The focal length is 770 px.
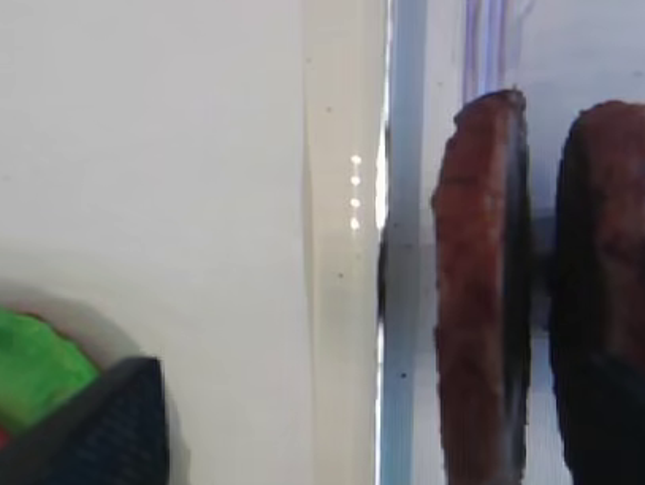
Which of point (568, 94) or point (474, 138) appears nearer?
point (474, 138)

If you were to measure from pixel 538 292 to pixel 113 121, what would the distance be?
135 millimetres

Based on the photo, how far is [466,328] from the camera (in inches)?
5.30

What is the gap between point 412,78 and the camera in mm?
222

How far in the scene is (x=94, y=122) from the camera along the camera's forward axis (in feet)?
0.777

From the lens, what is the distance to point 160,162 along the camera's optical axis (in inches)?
9.26

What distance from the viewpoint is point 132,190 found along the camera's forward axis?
0.238 meters

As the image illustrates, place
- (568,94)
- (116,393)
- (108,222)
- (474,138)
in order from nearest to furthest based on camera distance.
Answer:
(116,393) < (474,138) < (568,94) < (108,222)

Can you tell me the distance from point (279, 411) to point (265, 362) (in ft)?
0.052

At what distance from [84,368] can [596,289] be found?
0.492ft

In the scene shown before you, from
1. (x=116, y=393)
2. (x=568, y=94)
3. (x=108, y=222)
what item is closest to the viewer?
(x=116, y=393)

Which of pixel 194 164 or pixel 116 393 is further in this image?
pixel 194 164

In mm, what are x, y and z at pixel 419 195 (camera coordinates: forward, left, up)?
(226, -28, 14)

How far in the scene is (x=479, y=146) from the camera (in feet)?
0.466

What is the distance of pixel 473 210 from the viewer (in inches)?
5.29

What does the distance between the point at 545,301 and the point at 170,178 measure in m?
0.116

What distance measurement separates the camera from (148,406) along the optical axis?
0.372ft

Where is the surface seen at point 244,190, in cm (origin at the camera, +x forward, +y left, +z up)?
(23.2, 2.3, 1.5)

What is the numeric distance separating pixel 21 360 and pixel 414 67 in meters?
0.140

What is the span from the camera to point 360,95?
0.224m

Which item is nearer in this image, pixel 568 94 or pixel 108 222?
pixel 568 94

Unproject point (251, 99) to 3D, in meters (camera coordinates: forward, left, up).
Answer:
(0.229, 0.021, 0.042)

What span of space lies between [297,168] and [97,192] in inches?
2.42
